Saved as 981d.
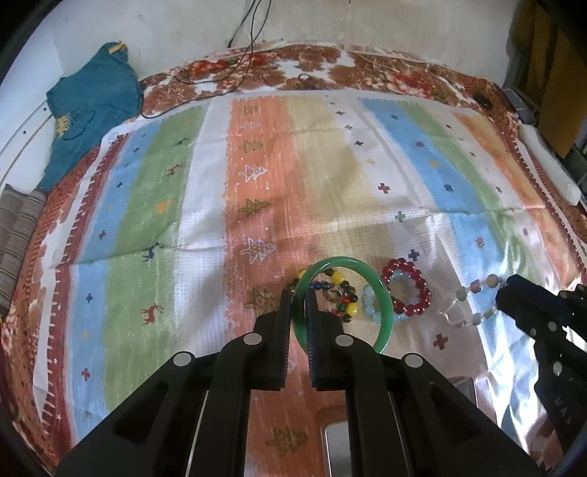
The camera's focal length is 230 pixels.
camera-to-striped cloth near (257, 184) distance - 12.4 inches
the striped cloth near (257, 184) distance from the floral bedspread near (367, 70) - 23.7 inches
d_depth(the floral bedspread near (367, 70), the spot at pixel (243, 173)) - 8.9 inches
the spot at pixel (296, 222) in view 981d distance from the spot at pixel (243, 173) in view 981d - 4.8 inches
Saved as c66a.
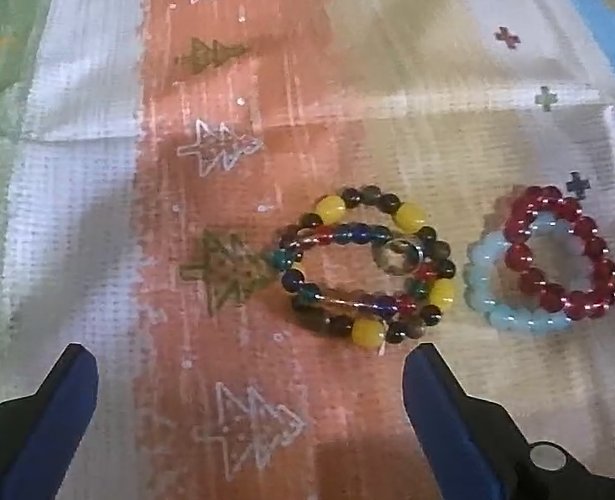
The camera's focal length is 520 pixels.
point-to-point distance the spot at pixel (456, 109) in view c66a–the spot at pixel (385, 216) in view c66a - 3.2 inches
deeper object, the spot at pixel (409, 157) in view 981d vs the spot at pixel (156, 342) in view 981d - the spot at pixel (409, 157) in view 981d
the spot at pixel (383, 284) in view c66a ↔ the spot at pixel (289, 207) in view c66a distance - 2.2 inches
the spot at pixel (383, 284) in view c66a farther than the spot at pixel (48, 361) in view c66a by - 1.4 inches
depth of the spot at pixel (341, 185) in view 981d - 12.3 inches
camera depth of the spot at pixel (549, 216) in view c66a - 9.6 inches
